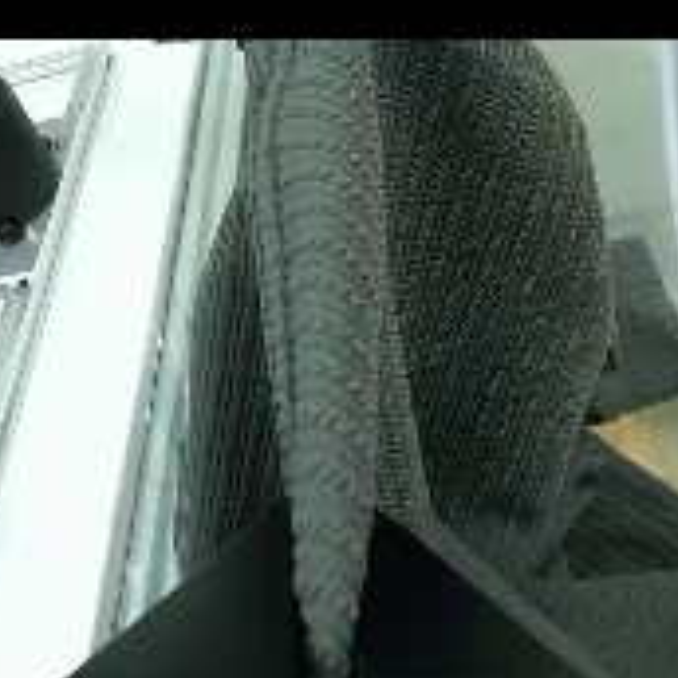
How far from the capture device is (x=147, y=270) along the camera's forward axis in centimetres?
59.6

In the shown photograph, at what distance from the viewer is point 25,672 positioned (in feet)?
1.35

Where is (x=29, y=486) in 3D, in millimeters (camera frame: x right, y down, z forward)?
(-171, 82, 492)

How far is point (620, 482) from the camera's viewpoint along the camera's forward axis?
0.37 metres

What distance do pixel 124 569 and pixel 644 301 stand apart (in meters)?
0.28

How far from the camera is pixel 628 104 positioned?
0.57 meters

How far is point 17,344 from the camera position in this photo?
1.869ft

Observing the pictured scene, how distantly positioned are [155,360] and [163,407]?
3.9 centimetres

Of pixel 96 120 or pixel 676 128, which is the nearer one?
pixel 676 128

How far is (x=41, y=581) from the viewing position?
0.45m

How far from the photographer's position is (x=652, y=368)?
0.42 meters

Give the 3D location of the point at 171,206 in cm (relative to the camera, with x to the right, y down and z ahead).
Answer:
(-11.7, -9.2, 64.0)

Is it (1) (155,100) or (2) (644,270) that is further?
(1) (155,100)

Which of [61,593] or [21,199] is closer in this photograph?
[61,593]

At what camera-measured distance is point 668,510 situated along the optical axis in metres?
0.35

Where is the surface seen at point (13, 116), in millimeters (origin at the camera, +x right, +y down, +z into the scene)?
(-226, -154, 640)

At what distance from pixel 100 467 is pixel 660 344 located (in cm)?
29.4

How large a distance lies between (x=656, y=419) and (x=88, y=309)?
1.169 ft

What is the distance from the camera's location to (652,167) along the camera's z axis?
0.53 metres

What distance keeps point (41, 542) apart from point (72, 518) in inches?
0.79

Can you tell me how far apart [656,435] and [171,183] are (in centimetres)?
39.7
